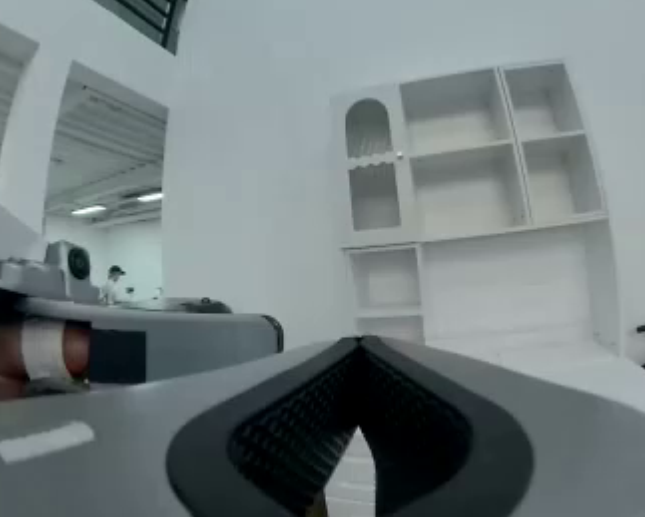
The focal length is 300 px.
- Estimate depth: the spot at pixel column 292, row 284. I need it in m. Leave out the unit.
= 1.445
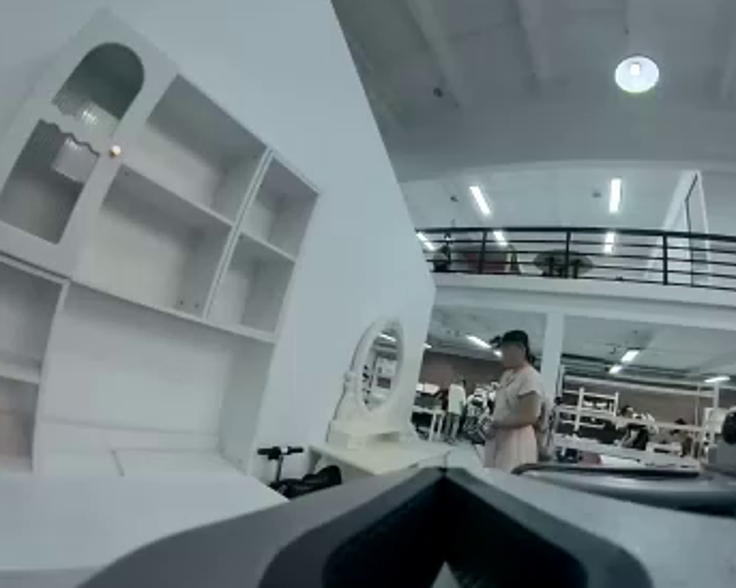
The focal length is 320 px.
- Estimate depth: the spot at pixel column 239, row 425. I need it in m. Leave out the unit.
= 1.187
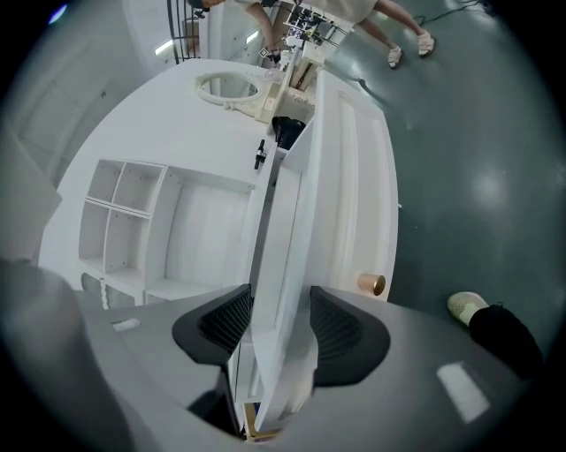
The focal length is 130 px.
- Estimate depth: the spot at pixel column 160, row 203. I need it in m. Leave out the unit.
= 0.574
